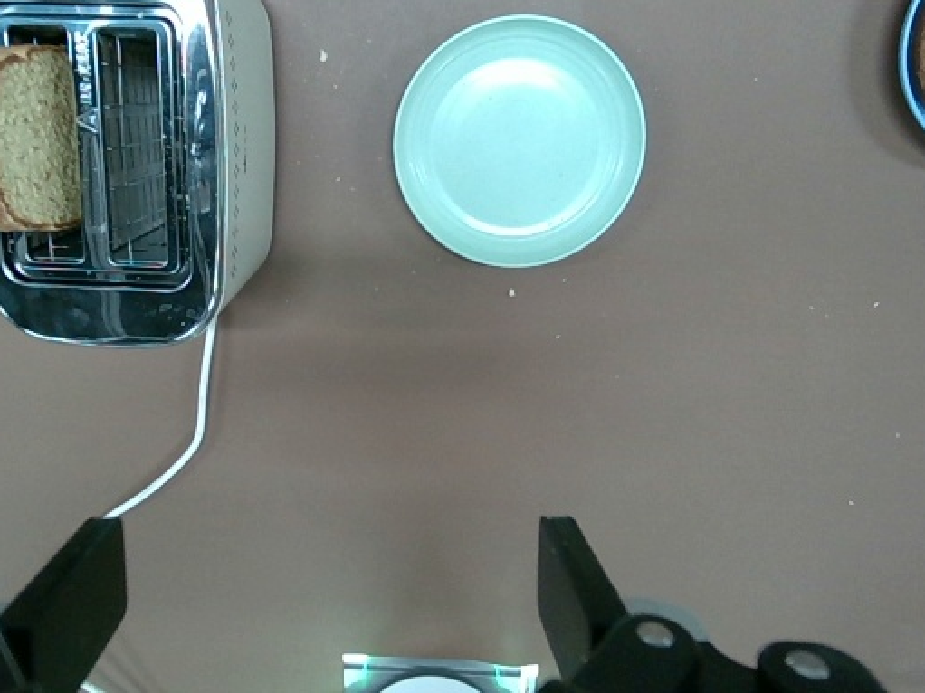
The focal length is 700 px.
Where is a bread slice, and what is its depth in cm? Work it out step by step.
Position in the image: (17, 96)
Endpoints: (11, 48), (24, 228)
Size in pixels = sqrt((24 - 11)^2 + (228 - 48)^2) = 180 px
Actual size ≈ 9.9 cm
Depth = focal length * actual size / size in pixels = 700 * 9.9 / 180 = 38.5 cm
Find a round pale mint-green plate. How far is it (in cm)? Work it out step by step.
Position in the image: (520, 136)
Endpoints: (393, 141), (645, 141)
Size in pixels = 645 - 393 = 252 px
Actual size ≈ 19.9 cm
Depth = focal length * actual size / size in pixels = 700 * 19.9 / 252 = 55.3 cm
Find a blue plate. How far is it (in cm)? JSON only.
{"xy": [909, 85], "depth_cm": 54.1}
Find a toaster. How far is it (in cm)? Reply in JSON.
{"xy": [165, 37], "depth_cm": 39.3}
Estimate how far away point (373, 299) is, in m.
0.616
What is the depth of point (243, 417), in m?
0.649
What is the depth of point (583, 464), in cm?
64.7
